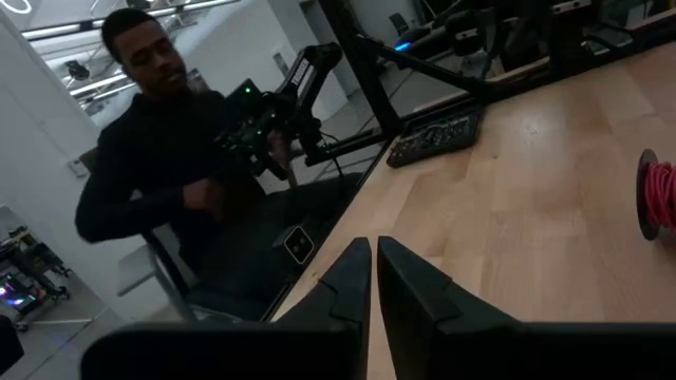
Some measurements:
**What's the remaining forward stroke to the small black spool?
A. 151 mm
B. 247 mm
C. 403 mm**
A.

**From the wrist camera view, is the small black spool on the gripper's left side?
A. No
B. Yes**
A.

